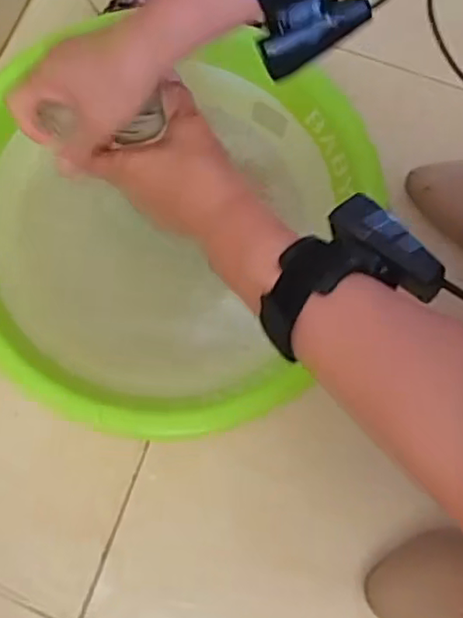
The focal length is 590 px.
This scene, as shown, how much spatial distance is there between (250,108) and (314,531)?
14.79 inches

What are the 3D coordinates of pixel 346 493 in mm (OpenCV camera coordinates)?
(91, 145, 555)

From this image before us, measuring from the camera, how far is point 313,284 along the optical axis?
0.322m

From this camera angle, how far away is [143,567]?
1.777 ft

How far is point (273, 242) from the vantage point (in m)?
0.346

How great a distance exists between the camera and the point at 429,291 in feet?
1.207

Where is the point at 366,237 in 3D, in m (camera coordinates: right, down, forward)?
(0.076, -0.045, 0.356)

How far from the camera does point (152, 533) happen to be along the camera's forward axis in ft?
1.784

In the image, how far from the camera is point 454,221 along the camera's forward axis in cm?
58.6

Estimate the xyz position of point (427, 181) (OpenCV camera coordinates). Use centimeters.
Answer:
(18.7, -12.9, 59.0)

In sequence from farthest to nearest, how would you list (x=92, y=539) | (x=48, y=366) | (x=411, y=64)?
(x=411, y=64) > (x=92, y=539) > (x=48, y=366)

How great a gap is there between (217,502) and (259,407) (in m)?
0.138

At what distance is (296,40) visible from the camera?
1.169 feet

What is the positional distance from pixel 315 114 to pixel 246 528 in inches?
14.02

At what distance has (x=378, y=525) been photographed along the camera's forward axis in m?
0.554

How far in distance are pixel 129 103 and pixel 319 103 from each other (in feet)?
0.644

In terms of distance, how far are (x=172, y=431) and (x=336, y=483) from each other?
0.179 m

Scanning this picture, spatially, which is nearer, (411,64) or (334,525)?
(334,525)

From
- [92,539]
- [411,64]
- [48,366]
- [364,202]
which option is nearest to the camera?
[364,202]

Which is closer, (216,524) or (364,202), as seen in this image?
(364,202)

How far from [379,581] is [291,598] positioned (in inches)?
2.86

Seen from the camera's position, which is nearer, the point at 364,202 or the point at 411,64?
the point at 364,202

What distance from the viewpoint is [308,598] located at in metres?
0.556
